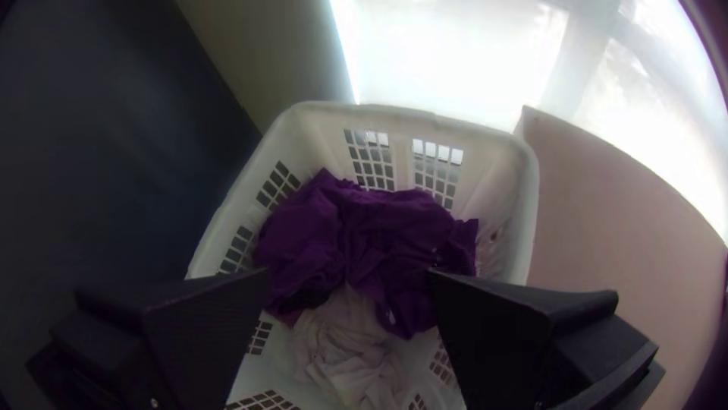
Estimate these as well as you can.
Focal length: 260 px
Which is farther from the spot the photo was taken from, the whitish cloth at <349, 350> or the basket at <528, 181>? The whitish cloth.
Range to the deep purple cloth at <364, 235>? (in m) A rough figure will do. ~0.43 metres.
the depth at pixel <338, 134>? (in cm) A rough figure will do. ~44 centimetres.
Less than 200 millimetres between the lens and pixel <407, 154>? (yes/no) No.
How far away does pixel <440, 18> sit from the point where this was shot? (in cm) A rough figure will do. ~39 centimetres.
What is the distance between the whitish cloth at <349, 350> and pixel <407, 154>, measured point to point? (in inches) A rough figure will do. ~15 inches.
